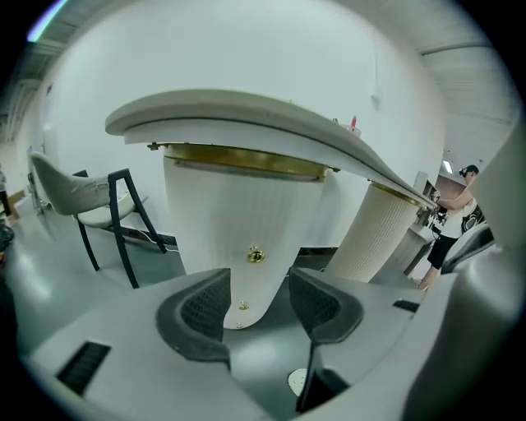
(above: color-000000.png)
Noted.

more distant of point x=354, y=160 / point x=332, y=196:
point x=332, y=196
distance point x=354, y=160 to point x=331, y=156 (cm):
3.9
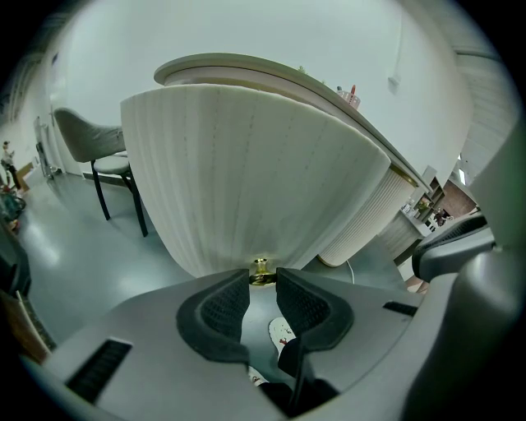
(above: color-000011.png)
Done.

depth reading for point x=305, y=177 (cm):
7.0
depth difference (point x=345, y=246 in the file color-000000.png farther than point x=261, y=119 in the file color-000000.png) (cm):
60.0
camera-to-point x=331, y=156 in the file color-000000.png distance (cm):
10.0
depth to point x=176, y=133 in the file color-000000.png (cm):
6.7
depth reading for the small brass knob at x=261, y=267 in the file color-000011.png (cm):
10.2
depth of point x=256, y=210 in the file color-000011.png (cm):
7.8
